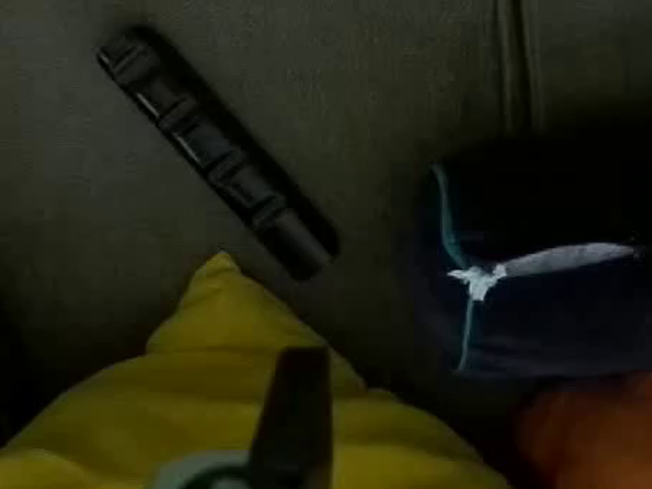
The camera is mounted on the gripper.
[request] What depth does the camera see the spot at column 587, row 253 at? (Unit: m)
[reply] 0.66 m
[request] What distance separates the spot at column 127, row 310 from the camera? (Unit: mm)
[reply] 838 mm
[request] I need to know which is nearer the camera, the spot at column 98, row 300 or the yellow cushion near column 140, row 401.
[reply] The yellow cushion near column 140, row 401
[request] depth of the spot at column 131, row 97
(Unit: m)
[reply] 0.77 m
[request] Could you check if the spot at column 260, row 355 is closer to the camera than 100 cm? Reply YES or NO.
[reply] YES
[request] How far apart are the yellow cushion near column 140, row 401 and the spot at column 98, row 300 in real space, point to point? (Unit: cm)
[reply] 14 cm
